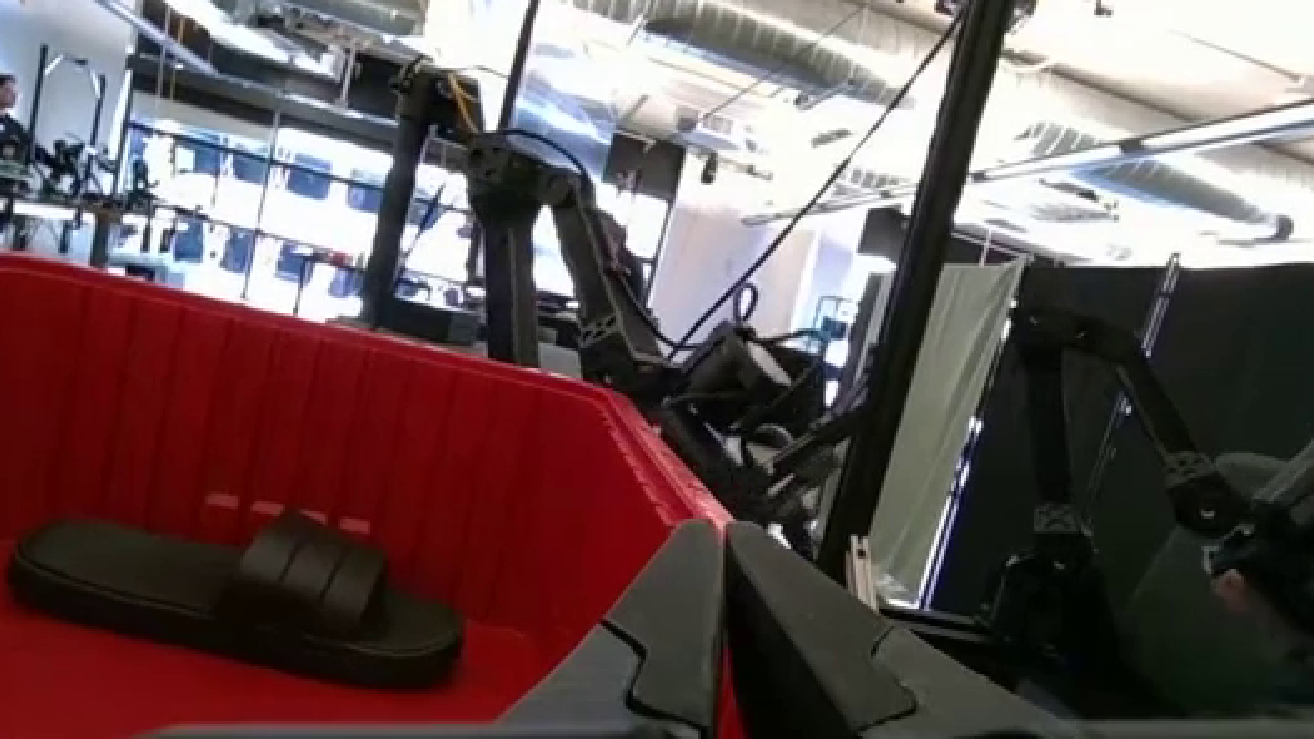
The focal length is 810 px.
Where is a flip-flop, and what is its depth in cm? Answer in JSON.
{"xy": [291, 607], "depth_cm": 49.9}
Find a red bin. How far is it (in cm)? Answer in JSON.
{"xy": [58, 389], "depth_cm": 55.3}
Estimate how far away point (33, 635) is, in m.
0.471
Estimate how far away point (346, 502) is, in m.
0.606
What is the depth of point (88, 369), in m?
0.557
